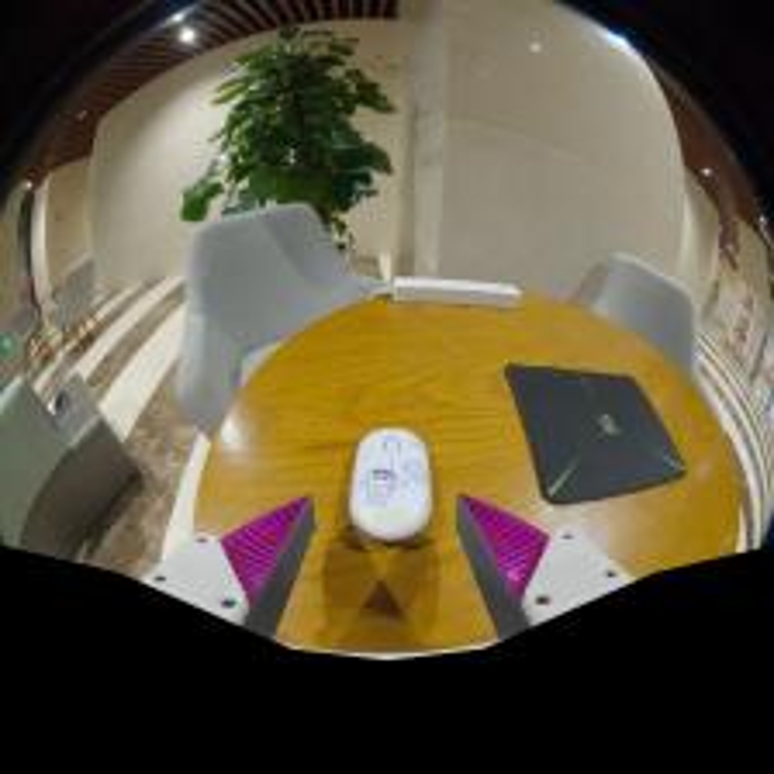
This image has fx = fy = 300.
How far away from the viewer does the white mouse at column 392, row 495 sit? approx. 20 cm
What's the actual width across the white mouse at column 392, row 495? approx. 6 cm
